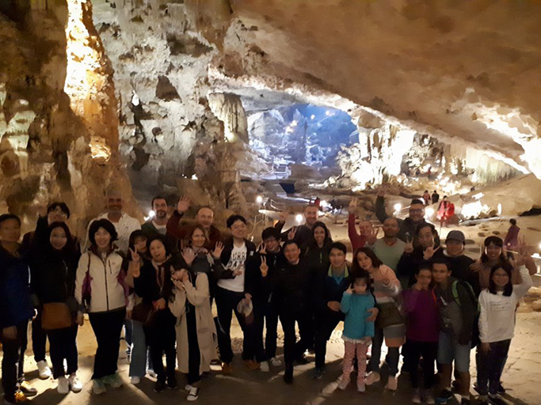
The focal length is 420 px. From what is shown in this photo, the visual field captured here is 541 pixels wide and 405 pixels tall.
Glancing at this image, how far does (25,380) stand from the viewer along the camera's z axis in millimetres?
3991

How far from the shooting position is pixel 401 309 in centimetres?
407

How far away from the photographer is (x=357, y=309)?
13.2 ft

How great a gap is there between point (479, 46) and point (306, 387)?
683 centimetres

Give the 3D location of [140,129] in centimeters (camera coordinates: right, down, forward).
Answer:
(-552, -312, 1775)

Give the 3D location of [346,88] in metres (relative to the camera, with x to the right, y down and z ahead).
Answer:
(2.61, -3.91, 14.32)

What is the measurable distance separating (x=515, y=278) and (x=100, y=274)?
391 centimetres

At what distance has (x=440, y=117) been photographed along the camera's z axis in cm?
1303

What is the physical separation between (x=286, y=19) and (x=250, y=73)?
5655mm

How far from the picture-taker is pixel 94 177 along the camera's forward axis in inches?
348

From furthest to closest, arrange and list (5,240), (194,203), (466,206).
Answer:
(466,206) → (194,203) → (5,240)

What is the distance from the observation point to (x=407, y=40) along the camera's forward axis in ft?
28.5

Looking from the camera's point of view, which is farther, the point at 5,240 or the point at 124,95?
the point at 124,95

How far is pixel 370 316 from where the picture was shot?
13.1 ft

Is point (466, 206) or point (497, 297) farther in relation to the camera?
point (466, 206)

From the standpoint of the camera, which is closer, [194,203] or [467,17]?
[467,17]

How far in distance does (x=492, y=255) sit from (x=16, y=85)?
7577 mm

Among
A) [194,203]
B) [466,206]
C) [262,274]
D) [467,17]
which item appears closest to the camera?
[262,274]

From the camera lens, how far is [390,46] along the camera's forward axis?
9.36m

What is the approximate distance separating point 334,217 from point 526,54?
1265 cm

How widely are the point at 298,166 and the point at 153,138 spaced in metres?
19.1

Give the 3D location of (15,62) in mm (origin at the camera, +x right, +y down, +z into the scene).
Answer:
(-4292, -2366, 7032)

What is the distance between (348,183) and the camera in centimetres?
2836
